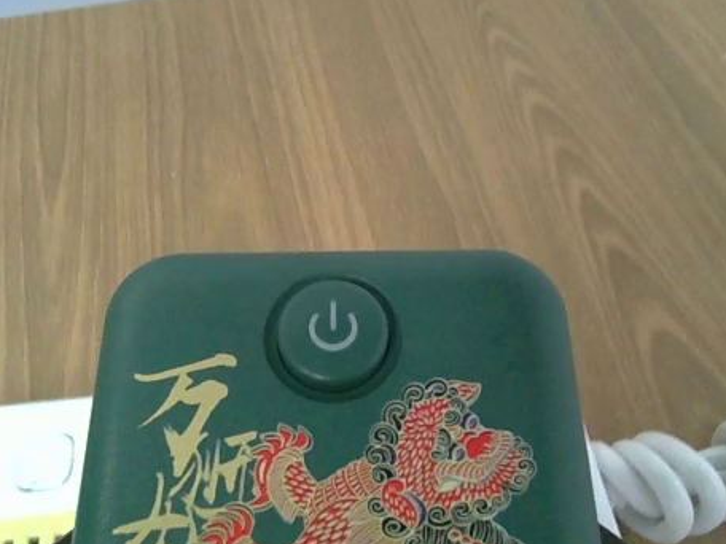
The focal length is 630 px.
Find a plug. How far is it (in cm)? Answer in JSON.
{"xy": [338, 482], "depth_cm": 6.4}
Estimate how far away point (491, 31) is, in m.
0.294
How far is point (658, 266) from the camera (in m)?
0.227
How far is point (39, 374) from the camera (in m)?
0.208
